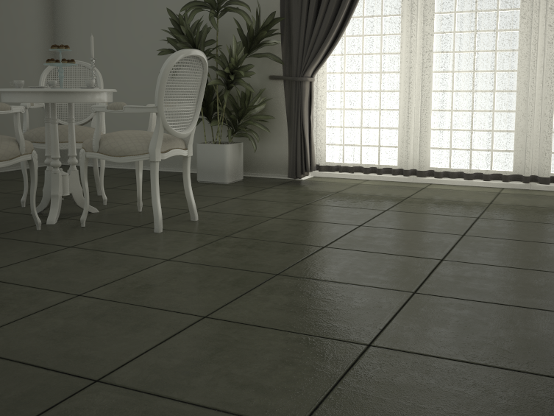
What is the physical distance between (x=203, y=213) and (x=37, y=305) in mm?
1954

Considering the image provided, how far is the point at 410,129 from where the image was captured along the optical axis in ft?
18.1

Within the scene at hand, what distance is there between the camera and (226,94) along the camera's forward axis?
5519 millimetres

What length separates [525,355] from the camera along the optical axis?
2.05 meters

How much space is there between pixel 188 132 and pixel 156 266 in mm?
1107

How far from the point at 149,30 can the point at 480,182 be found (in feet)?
11.8

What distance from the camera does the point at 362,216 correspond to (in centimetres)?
431

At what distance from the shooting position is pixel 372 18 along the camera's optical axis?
18.0 ft

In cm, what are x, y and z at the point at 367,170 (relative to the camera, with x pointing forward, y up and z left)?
(572, 33, -80)

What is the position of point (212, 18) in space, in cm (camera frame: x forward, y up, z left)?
(529, 157, 54)

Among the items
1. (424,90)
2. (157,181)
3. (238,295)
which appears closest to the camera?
(238,295)

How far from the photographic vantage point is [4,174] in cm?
646

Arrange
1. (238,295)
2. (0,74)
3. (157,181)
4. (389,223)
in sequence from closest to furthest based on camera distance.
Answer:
(238,295), (157,181), (389,223), (0,74)

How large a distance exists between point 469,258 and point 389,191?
2.21m

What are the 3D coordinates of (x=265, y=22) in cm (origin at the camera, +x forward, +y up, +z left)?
(569, 165, 10)

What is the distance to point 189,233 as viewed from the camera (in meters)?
3.76

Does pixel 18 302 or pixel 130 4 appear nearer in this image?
pixel 18 302

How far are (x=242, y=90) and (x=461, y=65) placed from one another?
2081mm

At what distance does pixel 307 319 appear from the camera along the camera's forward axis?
2351mm

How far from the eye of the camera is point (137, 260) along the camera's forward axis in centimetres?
316

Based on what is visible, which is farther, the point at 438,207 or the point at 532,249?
the point at 438,207

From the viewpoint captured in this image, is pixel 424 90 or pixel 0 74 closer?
pixel 424 90

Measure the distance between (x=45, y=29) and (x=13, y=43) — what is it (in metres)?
0.50
